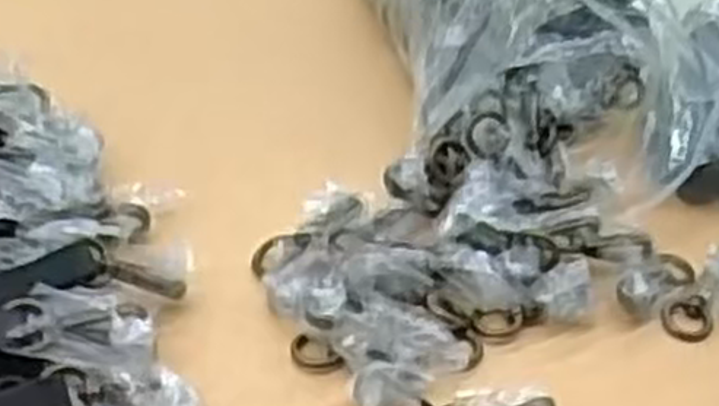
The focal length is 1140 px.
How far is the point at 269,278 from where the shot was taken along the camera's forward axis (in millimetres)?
511

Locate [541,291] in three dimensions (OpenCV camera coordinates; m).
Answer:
(0.083, 0.040, 0.512)

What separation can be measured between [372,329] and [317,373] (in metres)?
0.030

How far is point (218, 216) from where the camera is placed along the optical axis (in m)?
0.553

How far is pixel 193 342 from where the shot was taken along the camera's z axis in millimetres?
492

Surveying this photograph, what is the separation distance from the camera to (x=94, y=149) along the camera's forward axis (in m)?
0.550

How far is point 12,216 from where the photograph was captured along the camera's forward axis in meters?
0.493

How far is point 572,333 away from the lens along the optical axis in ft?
1.684

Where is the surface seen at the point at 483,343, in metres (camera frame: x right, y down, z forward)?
(0.056, 0.063, 0.505)

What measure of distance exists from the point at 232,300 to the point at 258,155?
10.6 centimetres

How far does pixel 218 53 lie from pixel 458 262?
0.227m

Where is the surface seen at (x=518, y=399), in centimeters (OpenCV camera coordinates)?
(6.5, 8.0, 45.6)

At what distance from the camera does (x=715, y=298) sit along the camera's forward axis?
52.8 centimetres

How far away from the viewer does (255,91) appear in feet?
2.103

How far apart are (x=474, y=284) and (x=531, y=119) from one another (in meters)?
0.138

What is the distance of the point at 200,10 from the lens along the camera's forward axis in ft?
2.302
